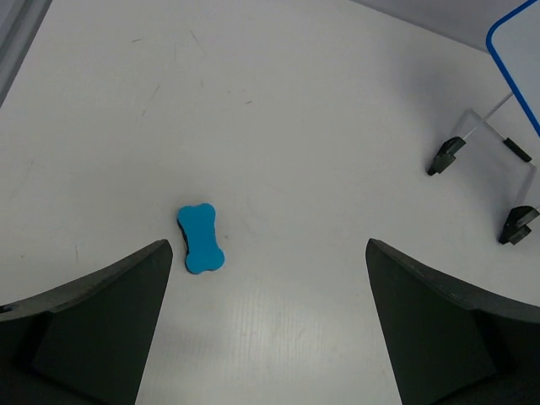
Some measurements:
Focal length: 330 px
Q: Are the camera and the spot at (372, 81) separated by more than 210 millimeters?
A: yes
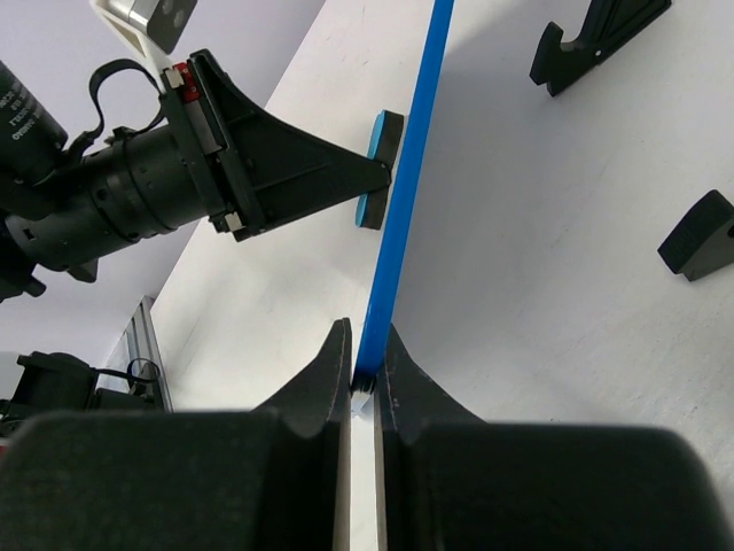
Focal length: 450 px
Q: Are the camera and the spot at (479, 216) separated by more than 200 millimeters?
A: yes
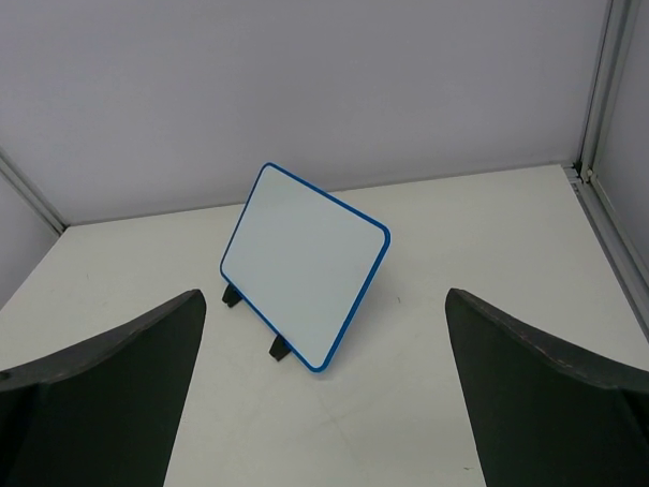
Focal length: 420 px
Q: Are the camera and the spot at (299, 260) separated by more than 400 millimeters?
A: yes
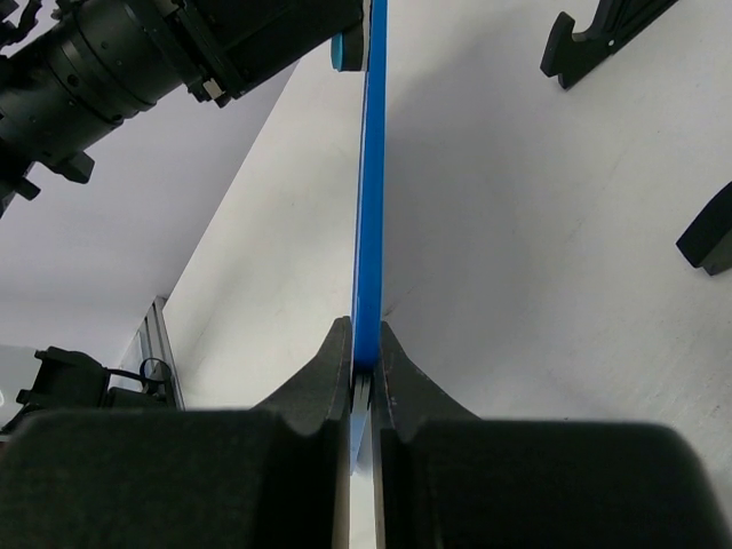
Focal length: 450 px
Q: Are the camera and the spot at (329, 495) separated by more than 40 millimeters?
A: yes
